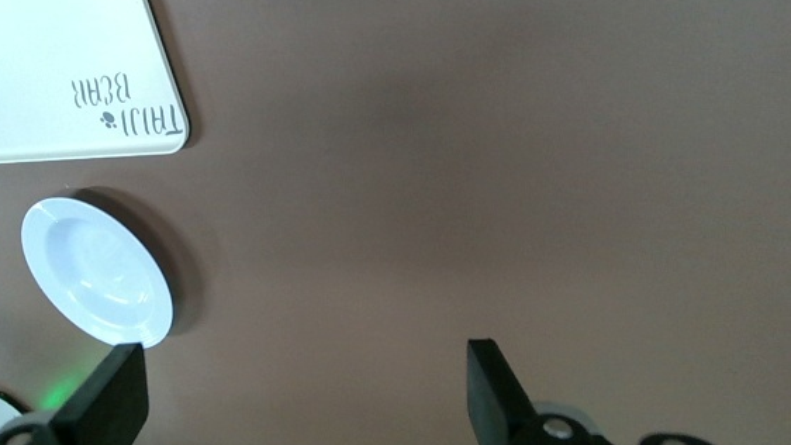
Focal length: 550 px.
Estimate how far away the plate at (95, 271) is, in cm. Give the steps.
Real span ≈ 21.9 cm
Edge pixels: (31, 207), (163, 339)
Span in the image = √((163 − 31)² + (339 − 207)²) = 187 px
Distance from the camera = focal length × real span / span in the image = 550 × 21.9 / 187 = 64.4 cm
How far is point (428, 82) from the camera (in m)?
0.43
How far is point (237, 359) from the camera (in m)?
0.67
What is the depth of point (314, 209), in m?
0.53
